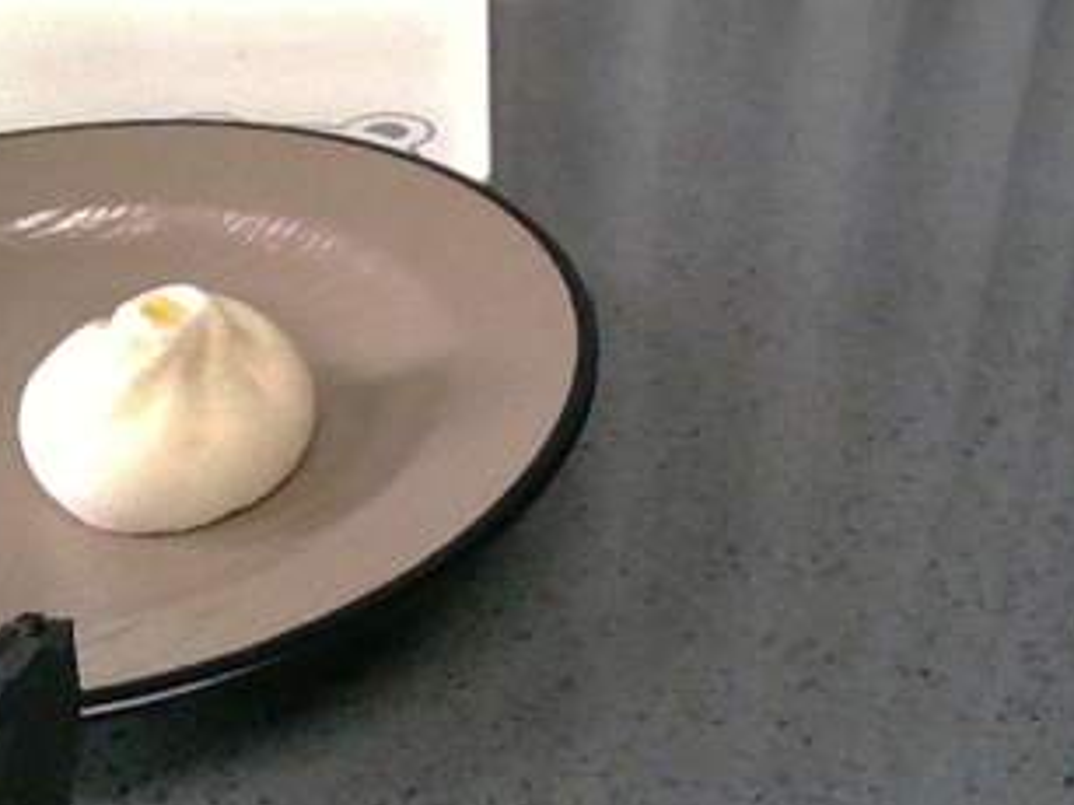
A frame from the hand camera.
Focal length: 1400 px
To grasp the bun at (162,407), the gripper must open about 58 mm.
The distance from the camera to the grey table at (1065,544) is 317 mm.
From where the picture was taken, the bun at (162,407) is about 262 mm away.
